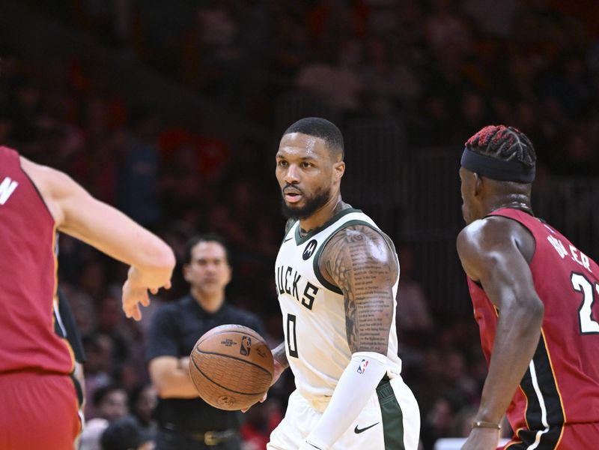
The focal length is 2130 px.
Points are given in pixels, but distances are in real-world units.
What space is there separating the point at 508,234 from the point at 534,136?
18.5m

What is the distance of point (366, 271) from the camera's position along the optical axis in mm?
9273

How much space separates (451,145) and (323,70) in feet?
7.09

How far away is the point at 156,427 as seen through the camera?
48.2ft

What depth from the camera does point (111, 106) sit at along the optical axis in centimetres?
2584

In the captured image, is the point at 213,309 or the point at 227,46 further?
the point at 227,46

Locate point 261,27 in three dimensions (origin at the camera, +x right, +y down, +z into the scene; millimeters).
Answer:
(-510, -2664, 28766)

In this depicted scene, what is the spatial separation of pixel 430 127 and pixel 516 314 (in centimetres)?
1906

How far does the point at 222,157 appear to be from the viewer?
87.2 ft

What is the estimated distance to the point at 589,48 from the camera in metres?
30.4

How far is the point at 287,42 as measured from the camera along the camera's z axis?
2844 centimetres

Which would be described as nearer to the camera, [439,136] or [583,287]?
[583,287]

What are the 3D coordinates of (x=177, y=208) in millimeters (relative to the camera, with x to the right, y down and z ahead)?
(-1396, -184, 24297)

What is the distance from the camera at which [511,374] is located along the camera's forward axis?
7.95 metres

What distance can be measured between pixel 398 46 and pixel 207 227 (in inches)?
236

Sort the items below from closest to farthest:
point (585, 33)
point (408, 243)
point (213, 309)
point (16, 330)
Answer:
point (16, 330), point (213, 309), point (408, 243), point (585, 33)

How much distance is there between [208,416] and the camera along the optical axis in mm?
14328

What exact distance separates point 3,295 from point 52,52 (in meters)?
20.5

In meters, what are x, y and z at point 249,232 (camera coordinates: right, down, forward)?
(-0.59, 0.08, 25.16)

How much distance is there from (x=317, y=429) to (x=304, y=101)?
18324mm

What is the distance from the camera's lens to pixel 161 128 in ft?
90.2

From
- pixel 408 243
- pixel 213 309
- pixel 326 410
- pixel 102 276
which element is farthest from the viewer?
pixel 408 243

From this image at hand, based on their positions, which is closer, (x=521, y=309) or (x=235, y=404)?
(x=521, y=309)
